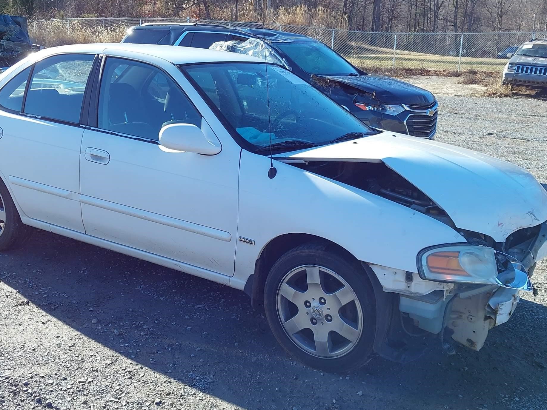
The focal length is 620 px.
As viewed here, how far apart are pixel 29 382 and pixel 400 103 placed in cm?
610

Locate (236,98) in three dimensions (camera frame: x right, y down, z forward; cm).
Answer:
(-25, -72, 415)

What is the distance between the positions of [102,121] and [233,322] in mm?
1658

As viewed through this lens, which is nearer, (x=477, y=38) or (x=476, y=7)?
(x=477, y=38)

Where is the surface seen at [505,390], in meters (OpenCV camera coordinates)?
(1.27, 1.01, 3.44)

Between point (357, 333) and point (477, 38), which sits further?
point (477, 38)

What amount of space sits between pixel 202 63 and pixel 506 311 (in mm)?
2517

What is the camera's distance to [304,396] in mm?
3280

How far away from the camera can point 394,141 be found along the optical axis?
165 inches

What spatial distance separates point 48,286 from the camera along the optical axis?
176 inches

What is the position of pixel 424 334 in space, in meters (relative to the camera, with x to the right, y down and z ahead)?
(0.82, 0.70, 3.40)

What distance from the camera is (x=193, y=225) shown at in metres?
3.83

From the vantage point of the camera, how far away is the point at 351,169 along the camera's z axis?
390 centimetres

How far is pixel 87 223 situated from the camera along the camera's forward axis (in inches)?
171

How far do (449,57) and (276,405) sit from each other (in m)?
28.5

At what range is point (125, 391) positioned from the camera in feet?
10.6

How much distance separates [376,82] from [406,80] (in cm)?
1508

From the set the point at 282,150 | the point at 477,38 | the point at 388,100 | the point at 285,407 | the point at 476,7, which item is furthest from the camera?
the point at 476,7

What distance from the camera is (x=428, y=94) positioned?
8607mm

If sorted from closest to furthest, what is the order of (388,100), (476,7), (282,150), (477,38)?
(282,150), (388,100), (477,38), (476,7)

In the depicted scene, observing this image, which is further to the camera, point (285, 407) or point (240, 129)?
point (240, 129)

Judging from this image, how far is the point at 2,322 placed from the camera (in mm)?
3910

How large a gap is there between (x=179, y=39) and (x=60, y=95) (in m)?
5.95
